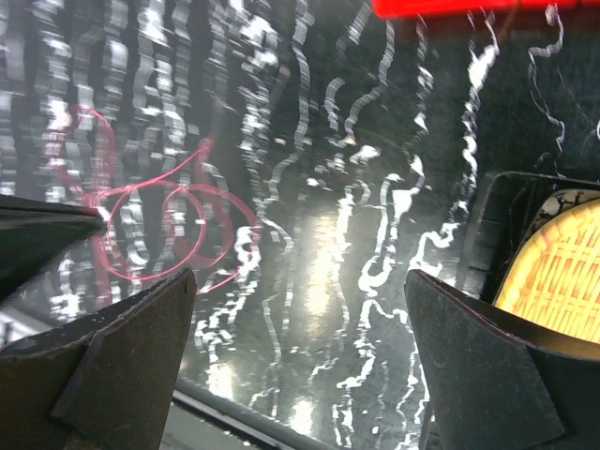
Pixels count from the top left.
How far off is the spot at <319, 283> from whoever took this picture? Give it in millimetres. 339mm
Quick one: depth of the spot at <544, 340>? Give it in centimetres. 7.6cm
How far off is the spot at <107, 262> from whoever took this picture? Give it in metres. 0.465m
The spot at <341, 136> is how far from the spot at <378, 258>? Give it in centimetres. 10.7cm
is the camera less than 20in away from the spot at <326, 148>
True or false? true
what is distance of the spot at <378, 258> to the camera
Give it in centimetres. 31.2cm
